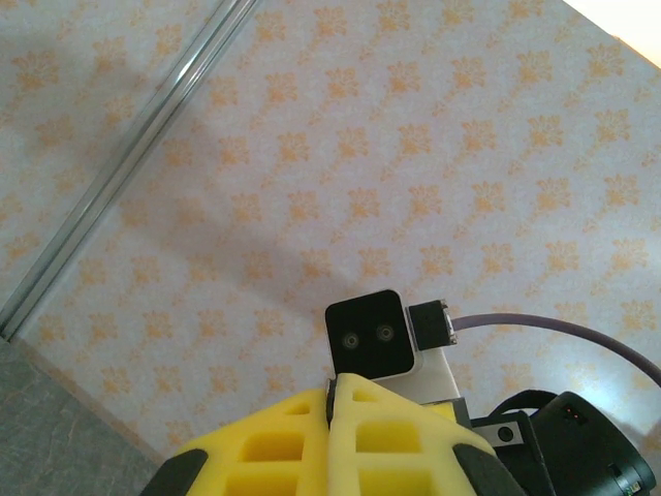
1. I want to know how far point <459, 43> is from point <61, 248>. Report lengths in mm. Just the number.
703
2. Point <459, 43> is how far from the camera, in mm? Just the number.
605
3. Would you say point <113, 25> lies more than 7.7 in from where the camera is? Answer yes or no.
yes
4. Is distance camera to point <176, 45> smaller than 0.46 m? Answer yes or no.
no
